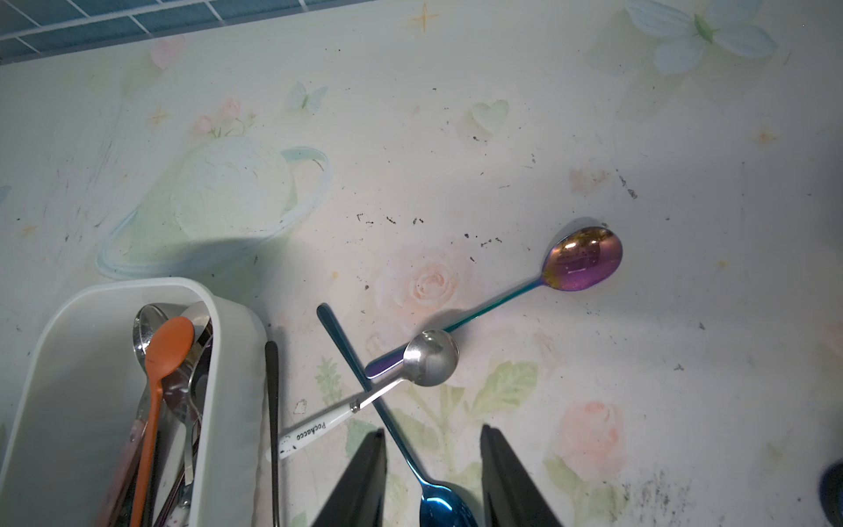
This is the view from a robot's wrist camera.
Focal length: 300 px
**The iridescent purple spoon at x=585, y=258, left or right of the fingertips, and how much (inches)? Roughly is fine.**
right: 5 inches

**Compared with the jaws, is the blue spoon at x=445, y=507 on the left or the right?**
right

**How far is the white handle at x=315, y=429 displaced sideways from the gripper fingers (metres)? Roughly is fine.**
left: 0.09 metres

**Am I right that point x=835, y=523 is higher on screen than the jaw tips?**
no

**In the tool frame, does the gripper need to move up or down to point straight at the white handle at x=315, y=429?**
down

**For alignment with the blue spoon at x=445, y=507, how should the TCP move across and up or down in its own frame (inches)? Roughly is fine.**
right: 1 inch, then down: 6 inches

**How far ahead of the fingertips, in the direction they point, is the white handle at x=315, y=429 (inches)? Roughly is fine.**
4 inches

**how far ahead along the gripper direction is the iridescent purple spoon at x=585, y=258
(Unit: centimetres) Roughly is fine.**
14 centimetres

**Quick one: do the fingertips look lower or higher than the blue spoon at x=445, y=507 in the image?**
higher

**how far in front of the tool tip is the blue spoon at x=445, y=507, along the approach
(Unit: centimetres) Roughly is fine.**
5 centimetres

